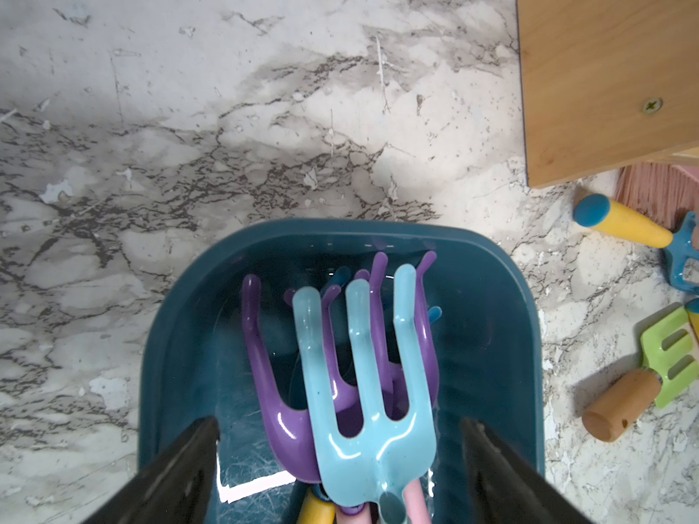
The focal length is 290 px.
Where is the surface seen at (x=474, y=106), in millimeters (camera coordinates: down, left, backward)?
(-106, -91, -222)

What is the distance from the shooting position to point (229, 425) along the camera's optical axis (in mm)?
148

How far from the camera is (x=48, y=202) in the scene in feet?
0.419

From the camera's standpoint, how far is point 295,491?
0.158 m

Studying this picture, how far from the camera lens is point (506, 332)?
156 millimetres

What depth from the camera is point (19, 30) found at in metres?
0.127

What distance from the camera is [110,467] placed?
131 mm

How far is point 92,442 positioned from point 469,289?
0.652ft

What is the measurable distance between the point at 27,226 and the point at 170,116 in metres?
0.079

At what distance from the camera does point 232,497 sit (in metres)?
0.147

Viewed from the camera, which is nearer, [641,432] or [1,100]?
[1,100]

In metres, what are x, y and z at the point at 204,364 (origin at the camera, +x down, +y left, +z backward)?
(0.047, 0.071, -0.141)

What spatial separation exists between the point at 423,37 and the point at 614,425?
299 mm

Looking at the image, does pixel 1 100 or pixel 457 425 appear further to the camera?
pixel 457 425

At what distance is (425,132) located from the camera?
0.205 metres

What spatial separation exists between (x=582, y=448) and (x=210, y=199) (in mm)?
334

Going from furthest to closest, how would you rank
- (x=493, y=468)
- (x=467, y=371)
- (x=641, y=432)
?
(x=641, y=432) > (x=467, y=371) > (x=493, y=468)

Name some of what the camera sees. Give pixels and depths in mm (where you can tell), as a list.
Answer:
- light blue rake [368,408]: 118 mm
- storage box [321,227]
